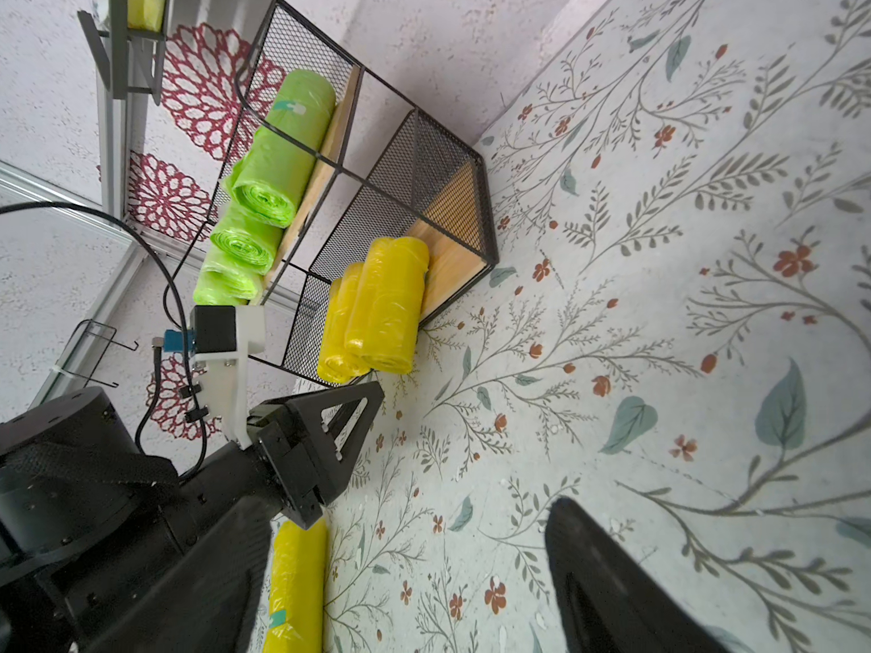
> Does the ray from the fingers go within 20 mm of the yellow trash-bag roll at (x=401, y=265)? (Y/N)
N
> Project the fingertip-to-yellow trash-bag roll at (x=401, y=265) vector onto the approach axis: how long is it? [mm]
about 308 mm
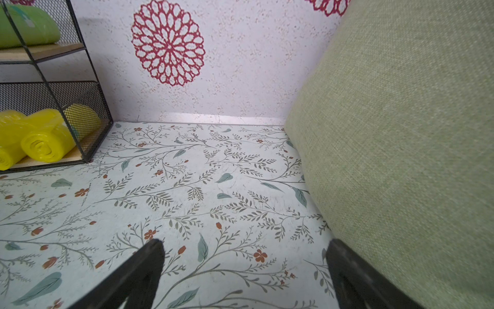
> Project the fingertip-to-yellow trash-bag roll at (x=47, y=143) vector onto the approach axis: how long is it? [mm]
about 187 mm
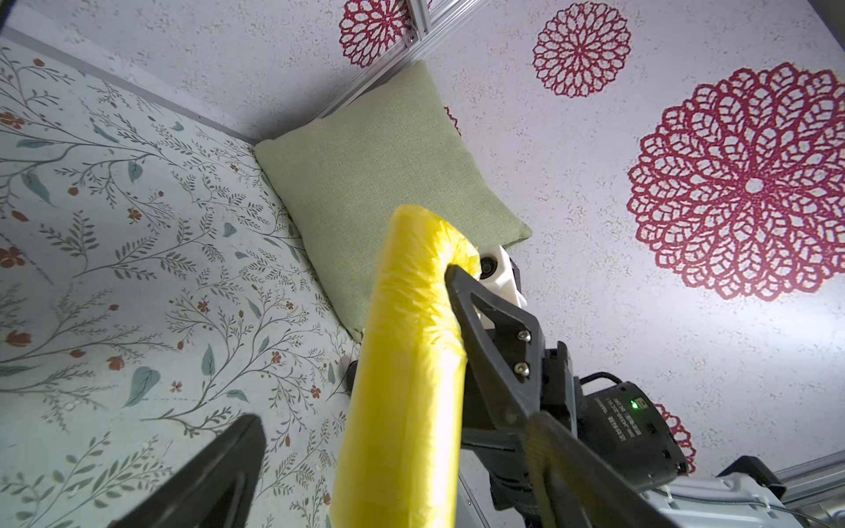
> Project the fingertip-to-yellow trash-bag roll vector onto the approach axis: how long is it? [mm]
about 16 mm
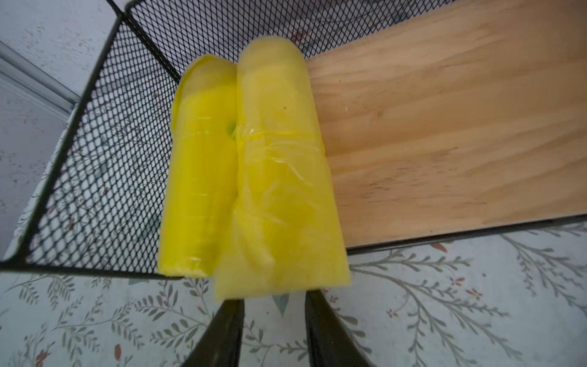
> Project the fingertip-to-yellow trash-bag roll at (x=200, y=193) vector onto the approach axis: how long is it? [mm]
about 36 mm
